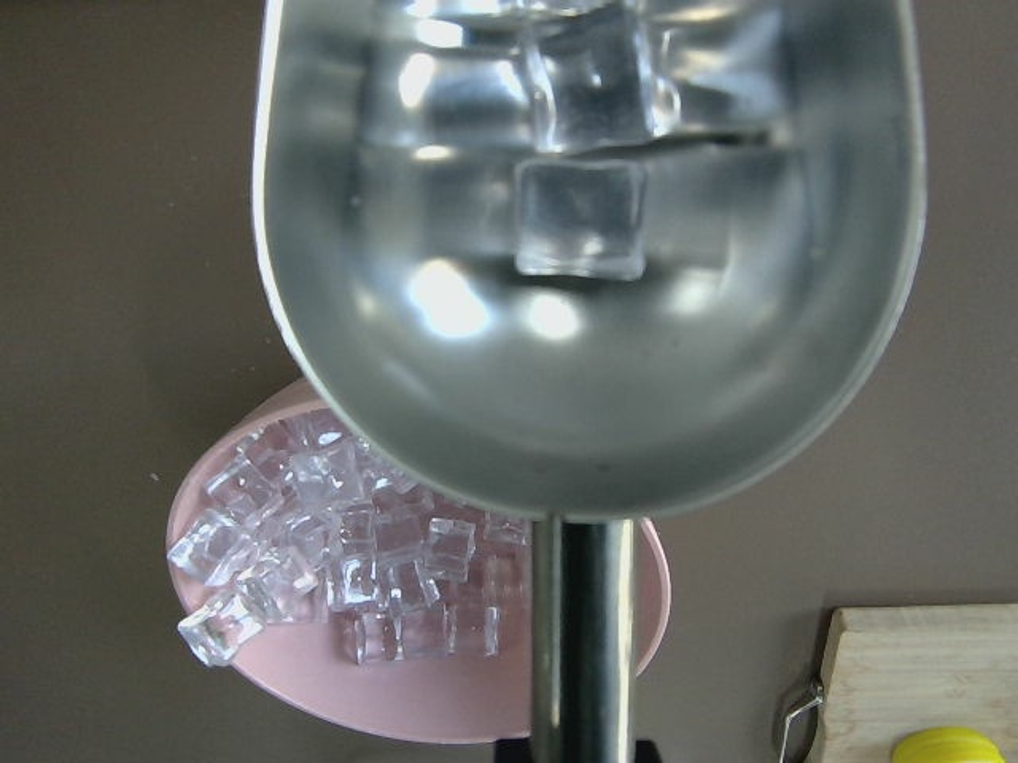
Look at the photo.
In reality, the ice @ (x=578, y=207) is 2.1 cm wide.
